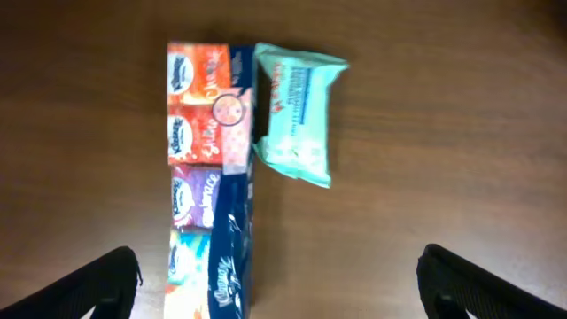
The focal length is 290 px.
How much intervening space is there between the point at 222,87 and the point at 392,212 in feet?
0.69

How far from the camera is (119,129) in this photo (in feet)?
1.01

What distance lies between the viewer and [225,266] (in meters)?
0.25

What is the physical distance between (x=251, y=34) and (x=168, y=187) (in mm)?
183

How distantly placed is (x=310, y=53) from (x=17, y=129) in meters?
0.33

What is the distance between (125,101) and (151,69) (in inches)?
1.74

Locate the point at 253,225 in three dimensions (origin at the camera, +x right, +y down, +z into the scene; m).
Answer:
(-0.033, 0.070, 0.306)

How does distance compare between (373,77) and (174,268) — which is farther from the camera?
(373,77)

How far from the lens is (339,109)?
0.30 m

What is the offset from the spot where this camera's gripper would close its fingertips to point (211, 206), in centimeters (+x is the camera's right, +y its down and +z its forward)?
(-6.2, 0.6, 15.0)

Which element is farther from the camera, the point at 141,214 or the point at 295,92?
the point at 141,214

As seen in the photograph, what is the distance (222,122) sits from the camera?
24.6 centimetres

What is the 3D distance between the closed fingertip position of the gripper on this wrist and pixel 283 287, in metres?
0.24

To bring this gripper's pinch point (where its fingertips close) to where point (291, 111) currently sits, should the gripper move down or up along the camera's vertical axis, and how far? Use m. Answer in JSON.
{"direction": "up", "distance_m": 0.077}

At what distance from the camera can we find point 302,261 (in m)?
0.31

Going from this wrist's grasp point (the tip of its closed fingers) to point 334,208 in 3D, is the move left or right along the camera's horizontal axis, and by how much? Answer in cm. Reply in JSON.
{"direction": "right", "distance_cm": 5.3}

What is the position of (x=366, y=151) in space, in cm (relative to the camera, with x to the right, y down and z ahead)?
(8.4, -0.9, 29.7)

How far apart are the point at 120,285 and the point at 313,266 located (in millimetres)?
247

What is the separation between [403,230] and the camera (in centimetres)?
30.0

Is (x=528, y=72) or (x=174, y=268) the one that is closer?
(x=174, y=268)

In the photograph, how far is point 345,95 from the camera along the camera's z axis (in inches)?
11.60

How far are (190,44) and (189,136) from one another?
8.0 cm

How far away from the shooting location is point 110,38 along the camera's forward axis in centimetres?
30.4

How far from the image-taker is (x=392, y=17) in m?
0.29

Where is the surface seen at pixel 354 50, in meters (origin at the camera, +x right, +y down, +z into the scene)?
(0.071, -0.112, 0.292)
